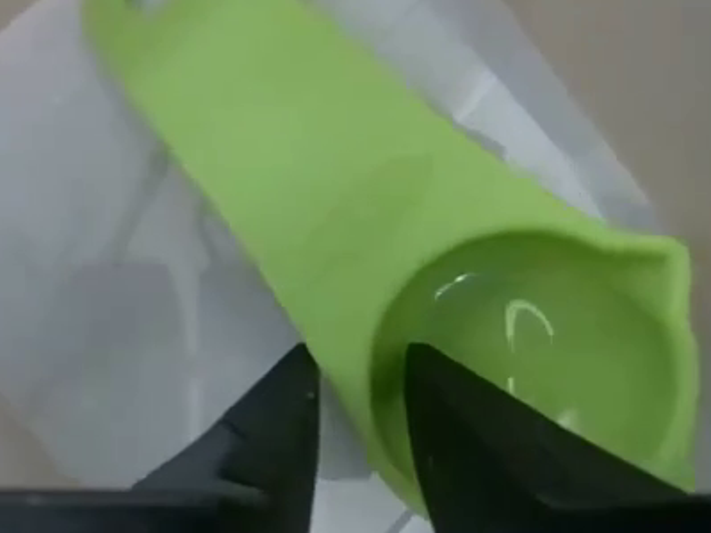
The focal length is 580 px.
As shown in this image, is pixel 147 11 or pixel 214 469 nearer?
pixel 214 469

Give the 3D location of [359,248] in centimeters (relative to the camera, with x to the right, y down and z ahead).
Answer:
(0.0, -0.3, 10.1)

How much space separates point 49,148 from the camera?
10.6 cm

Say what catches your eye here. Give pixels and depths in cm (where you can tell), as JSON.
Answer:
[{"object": "green cup", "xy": [455, 289]}, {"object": "basket floor", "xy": [25, 255], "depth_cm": 10.6}]

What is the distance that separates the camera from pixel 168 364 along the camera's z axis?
11.0 cm

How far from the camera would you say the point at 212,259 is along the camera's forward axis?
0.109 meters

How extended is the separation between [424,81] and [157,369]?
0.249 feet

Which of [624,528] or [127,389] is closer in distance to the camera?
[624,528]

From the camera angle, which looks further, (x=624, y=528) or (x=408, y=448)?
(x=408, y=448)

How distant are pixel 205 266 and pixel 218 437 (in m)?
0.050

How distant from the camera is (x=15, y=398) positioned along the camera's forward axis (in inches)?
4.33

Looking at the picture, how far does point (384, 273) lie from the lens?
10.1 centimetres

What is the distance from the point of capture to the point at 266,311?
11.1 cm

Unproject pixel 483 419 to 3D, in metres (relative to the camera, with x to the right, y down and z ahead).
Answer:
(0.016, 0.019, 0.073)

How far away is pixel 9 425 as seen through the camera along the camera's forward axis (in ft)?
0.363

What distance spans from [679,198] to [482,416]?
0.070 metres

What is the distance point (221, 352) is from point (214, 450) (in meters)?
0.050

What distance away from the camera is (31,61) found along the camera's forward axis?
10.5 cm
